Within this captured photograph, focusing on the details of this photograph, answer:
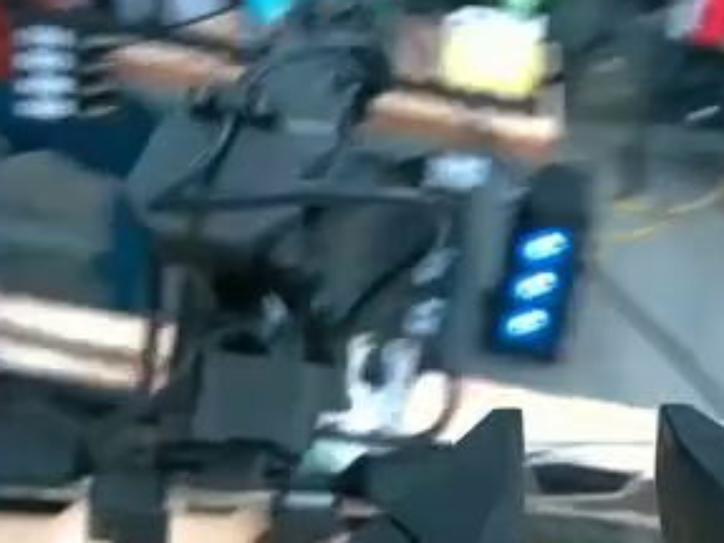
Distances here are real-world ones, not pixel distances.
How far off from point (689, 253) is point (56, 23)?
7.995 feet

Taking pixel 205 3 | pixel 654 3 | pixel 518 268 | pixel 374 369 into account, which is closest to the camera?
pixel 374 369

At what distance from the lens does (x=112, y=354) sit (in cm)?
64.6

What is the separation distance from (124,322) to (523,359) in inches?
67.69

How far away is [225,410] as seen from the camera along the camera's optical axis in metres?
0.324

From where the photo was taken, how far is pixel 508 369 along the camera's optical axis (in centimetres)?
226.6

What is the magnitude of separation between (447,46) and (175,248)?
1.529 meters

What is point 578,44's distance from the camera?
4081 millimetres

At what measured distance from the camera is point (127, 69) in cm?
152.3

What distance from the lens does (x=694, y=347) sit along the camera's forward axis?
249.8cm

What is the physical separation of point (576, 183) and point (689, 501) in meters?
2.331

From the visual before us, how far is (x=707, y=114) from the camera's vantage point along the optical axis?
3957 mm

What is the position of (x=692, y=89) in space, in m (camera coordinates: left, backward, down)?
(-1.650, -3.946, -0.920)

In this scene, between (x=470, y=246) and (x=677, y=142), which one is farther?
(x=677, y=142)

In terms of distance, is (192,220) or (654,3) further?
(654,3)

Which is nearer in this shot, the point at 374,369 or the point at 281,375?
the point at 281,375

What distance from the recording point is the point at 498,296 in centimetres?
222.8

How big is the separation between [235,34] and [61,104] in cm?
35.4

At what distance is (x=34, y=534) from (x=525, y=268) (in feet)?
5.948

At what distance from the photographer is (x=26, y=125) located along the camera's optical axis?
1854mm

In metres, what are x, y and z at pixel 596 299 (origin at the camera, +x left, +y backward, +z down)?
(-0.803, -2.739, 0.093)

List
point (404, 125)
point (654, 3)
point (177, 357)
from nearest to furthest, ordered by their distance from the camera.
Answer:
point (177, 357) < point (404, 125) < point (654, 3)

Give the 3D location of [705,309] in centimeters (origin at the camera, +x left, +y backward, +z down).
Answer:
(-121.0, -275.3, 13.0)
